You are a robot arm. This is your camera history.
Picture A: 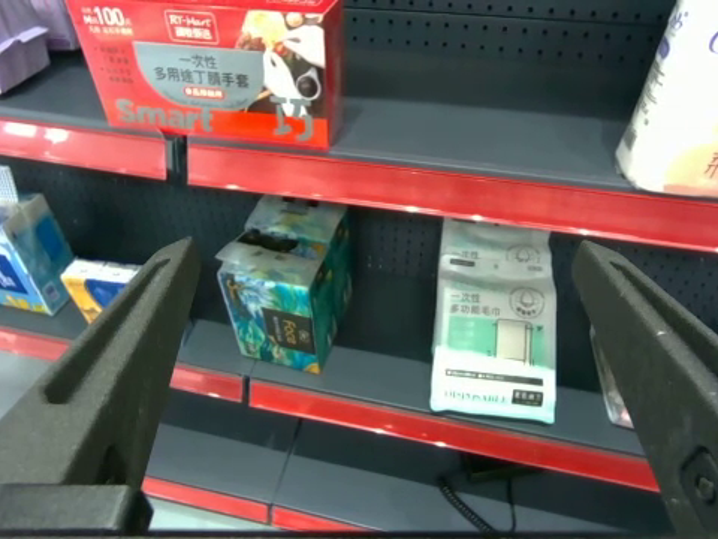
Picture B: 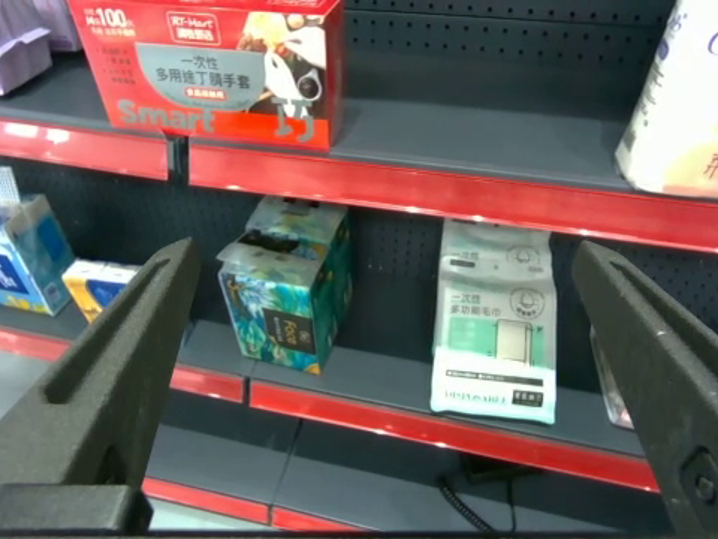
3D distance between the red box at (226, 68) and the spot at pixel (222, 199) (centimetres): 41.8
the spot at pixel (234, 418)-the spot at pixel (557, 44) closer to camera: spot at pixel (557, 44)
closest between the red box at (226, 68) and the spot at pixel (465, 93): red box at (226, 68)
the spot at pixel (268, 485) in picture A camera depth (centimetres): 90.3
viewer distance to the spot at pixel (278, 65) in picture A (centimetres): 41.3
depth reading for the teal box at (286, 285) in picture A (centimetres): 60.8
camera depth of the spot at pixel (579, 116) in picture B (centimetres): 51.8
